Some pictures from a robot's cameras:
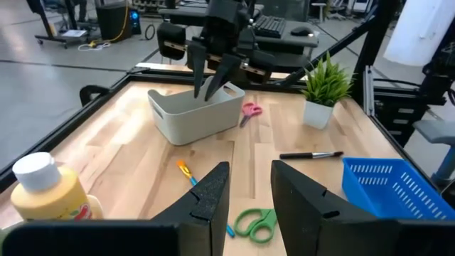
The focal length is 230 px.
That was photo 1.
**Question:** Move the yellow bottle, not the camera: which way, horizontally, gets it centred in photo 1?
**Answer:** Right.

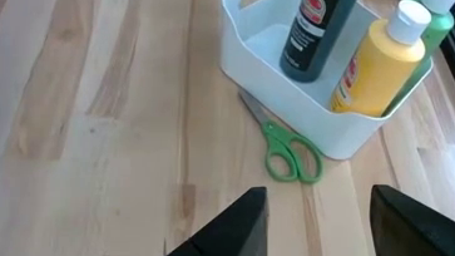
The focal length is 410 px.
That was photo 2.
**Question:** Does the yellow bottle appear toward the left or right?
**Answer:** Right.

